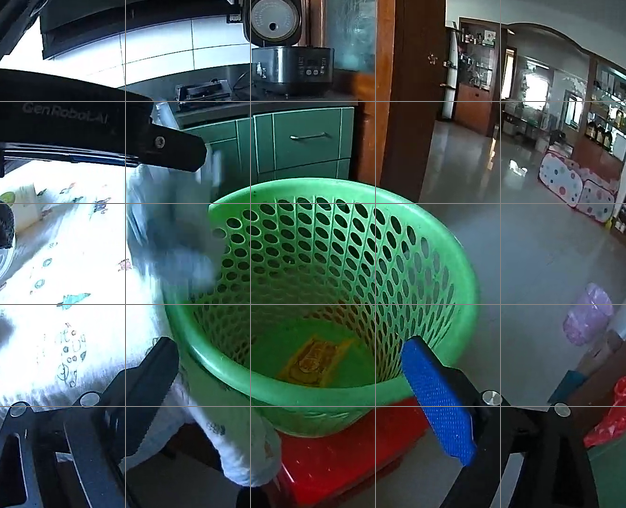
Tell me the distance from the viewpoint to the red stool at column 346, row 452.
Approx. 318 mm
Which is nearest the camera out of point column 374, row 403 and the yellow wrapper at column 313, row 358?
Point column 374, row 403
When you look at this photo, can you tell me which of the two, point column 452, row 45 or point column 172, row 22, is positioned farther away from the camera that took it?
Point column 452, row 45
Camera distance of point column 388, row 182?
Approx. 1120 mm
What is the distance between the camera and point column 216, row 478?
Approx. 645 mm
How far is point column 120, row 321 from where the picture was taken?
Approx. 152 mm
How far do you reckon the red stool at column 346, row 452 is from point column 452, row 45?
Approx. 5675 mm
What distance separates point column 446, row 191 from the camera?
Approx. 2153 mm
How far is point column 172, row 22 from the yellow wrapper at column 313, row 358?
Approx. 1393 mm
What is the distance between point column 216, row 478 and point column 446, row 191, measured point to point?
Approx. 2355 mm
